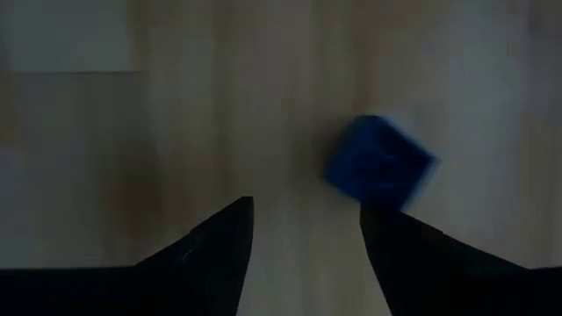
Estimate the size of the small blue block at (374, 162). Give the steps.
Real size ≈ 3.8 cm
Endpoints: (340, 139), (414, 190)
Size in pixels = √((414 − 340)² + (190 − 139)²) = 90 px
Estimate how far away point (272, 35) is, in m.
0.117
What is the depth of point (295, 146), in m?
0.126
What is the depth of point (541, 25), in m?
0.142
